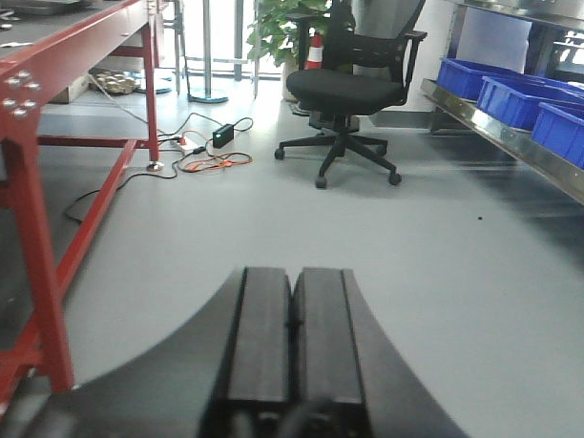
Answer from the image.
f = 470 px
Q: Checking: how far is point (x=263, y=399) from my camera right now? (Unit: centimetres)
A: 8.2 centimetres
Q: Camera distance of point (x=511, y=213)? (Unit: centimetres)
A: 220.4 centimetres
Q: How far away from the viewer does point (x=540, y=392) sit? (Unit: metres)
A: 1.213 metres
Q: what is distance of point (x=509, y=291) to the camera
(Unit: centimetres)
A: 162.2 centimetres
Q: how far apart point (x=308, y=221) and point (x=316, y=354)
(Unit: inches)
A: 75.1 inches
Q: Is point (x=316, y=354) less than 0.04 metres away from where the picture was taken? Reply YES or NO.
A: NO
